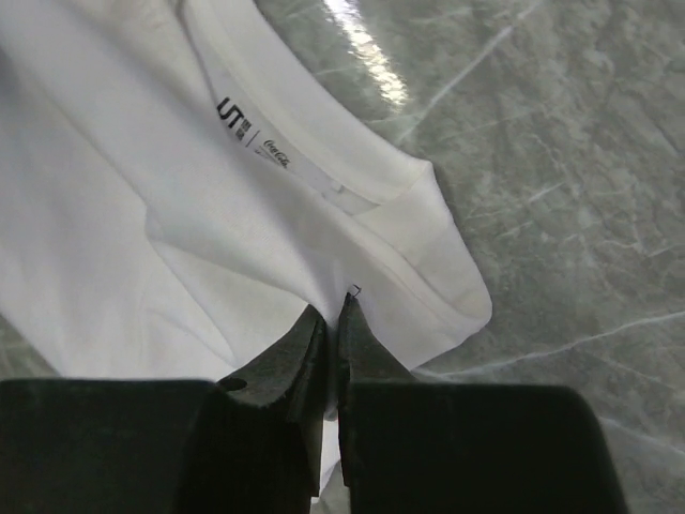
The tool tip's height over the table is 6.7 centimetres.
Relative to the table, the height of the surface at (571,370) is 0.0 centimetres.
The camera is 20.6 centimetres above the table.
